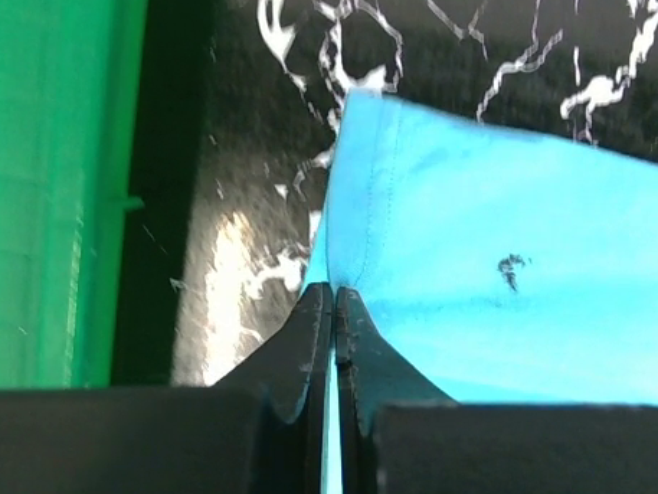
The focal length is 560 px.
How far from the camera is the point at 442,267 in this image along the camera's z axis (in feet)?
0.605

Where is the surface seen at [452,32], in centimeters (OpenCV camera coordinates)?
(4.3, -7.5, 19.2)

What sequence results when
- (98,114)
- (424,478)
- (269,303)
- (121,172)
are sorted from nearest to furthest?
(424,478), (98,114), (121,172), (269,303)

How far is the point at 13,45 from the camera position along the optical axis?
0.195m

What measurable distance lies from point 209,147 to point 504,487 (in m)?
0.185

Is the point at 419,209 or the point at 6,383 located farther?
the point at 6,383

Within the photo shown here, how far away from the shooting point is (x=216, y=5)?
0.631ft

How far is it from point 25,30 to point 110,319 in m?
0.104

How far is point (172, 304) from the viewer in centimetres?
21.1

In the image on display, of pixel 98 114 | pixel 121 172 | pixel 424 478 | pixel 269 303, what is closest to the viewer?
pixel 424 478

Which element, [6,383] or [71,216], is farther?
[6,383]

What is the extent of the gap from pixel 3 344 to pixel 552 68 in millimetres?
225

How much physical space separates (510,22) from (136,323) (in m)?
0.174

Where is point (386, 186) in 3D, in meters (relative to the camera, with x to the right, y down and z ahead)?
(0.019, -0.020, 0.188)

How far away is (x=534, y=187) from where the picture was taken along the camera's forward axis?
184 millimetres

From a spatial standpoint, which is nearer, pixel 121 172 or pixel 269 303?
pixel 121 172

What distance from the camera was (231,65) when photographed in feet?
0.643

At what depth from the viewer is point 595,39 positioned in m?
0.191

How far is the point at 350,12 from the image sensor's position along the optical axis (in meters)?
0.192

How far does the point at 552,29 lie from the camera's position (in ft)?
0.625

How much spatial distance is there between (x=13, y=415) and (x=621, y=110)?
211mm

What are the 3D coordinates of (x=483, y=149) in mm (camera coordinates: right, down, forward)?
(52, -33, 186)

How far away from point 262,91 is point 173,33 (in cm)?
3.7
